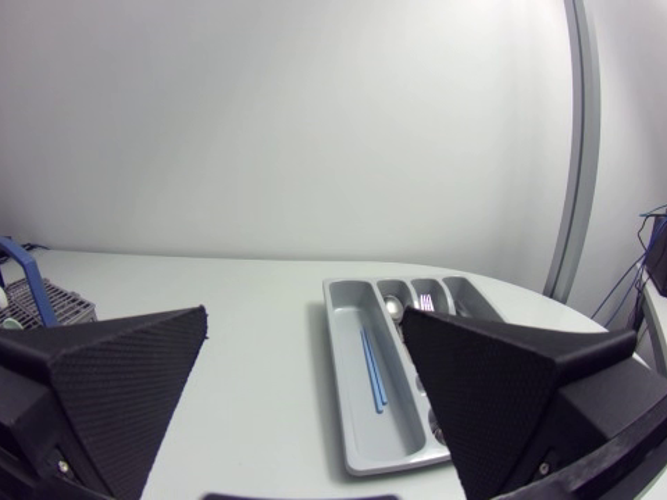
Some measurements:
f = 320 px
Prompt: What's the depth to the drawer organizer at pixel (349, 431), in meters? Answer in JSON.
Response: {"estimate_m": 0.283}

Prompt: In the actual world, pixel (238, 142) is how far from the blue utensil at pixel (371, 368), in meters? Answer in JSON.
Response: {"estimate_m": 0.565}

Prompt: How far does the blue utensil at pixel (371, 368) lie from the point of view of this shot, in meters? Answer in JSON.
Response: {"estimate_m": 0.419}

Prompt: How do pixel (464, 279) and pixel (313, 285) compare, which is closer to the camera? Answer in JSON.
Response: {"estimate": "pixel (464, 279)"}

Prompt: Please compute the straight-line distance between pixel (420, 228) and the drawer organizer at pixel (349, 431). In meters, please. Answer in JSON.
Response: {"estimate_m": 0.593}

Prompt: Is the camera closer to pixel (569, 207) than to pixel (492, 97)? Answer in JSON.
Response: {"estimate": true}

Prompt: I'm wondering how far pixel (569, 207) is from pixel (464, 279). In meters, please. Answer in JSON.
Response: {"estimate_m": 0.309}

